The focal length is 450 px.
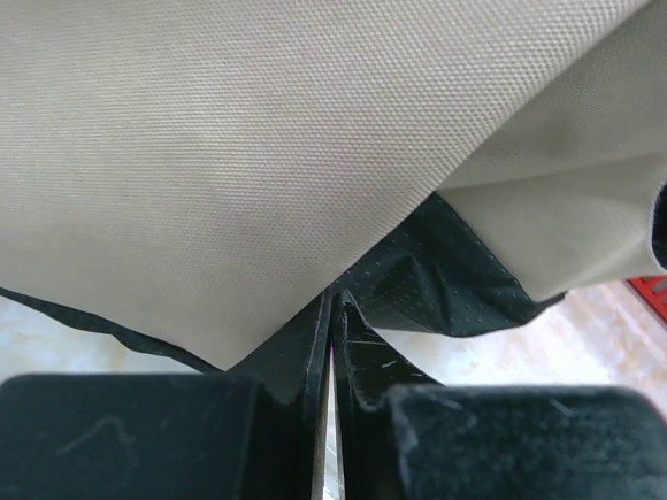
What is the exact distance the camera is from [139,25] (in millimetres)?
124

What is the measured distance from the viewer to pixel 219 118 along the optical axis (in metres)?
0.120

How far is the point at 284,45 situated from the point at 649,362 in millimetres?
495

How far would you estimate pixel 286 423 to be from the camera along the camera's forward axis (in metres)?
0.046

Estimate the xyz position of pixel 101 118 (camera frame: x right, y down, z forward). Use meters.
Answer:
(-0.070, -0.040, 0.133)

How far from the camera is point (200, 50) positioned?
120 millimetres

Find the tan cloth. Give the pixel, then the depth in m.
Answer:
[299, 138], 0.115 m

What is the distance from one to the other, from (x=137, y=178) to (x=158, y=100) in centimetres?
2.5

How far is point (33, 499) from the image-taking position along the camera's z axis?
2.9 centimetres

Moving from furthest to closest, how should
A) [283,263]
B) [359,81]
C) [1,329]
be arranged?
[1,329] > [283,263] > [359,81]

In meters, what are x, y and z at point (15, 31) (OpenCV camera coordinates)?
(-0.100, -0.069, 0.137)

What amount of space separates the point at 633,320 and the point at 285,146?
495 millimetres

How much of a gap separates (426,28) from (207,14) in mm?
58

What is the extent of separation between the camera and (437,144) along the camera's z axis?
4.22 inches

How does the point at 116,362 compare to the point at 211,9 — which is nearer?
the point at 211,9

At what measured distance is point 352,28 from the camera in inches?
4.25

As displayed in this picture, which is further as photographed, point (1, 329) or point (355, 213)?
point (1, 329)

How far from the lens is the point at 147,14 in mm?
122
